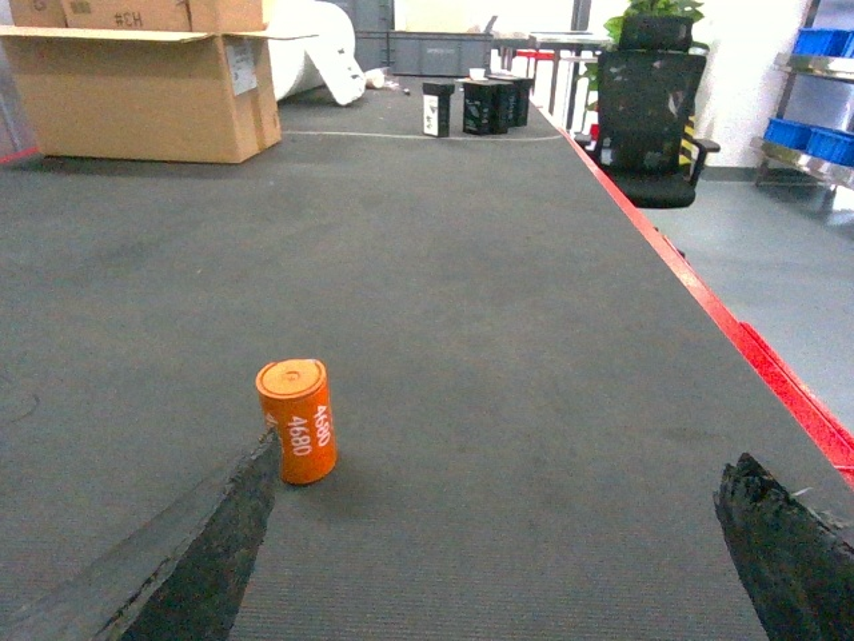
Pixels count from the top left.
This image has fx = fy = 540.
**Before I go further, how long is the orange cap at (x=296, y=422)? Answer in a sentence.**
The longest side of the orange cap at (x=296, y=422) is approximately 8.8 cm.

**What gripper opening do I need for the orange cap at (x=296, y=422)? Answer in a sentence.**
Measured across, the orange cap at (x=296, y=422) comes to 3.9 cm.

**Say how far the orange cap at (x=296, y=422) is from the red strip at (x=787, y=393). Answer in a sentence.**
The estimated distance from the red strip at (x=787, y=393) to the orange cap at (x=296, y=422) is 43.3 cm.

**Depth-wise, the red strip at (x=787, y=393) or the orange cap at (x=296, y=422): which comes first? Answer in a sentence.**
Of the two, the red strip at (x=787, y=393) and the orange cap at (x=296, y=422), the one nearest the camera is the orange cap.

